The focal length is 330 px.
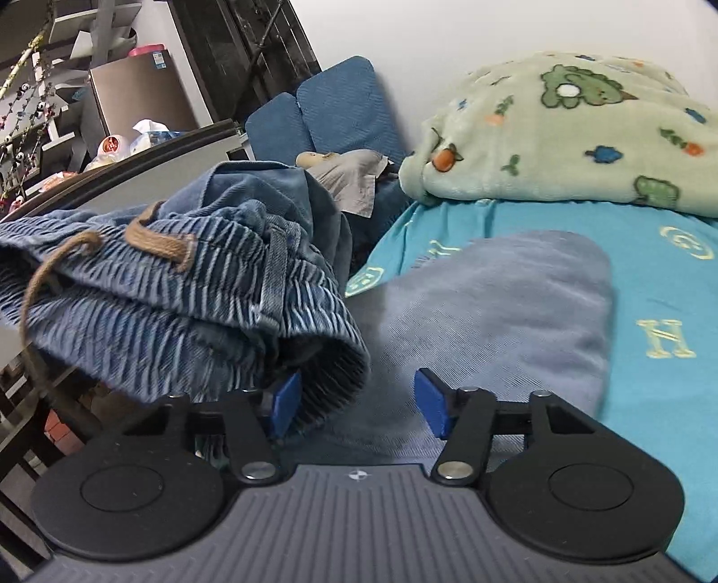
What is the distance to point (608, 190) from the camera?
36.3 cm

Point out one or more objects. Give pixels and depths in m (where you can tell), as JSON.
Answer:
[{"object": "bed", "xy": [650, 287]}, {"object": "striped blue shorts", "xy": [179, 287], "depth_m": 0.118}, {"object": "grey garment", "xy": [494, 314]}]

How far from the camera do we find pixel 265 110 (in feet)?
4.20

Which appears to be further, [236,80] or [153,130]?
[236,80]

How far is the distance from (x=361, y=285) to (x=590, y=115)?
1.586ft

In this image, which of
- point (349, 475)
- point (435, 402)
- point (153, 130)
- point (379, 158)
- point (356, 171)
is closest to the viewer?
point (349, 475)

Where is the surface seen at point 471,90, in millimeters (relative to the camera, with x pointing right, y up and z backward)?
(276, 499, -686)

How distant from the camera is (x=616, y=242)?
0.968 ft

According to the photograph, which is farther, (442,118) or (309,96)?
(309,96)

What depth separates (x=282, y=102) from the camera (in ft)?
4.00

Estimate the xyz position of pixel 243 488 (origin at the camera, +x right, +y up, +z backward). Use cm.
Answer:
(-2.2, -3.7, -5.3)

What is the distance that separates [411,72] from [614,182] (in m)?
0.94

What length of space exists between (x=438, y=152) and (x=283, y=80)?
121.8cm

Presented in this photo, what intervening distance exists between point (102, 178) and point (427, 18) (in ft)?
3.65

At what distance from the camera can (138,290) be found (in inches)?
4.39

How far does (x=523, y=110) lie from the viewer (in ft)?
1.61

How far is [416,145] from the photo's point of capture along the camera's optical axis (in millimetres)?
1167

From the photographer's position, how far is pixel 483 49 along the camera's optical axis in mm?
844
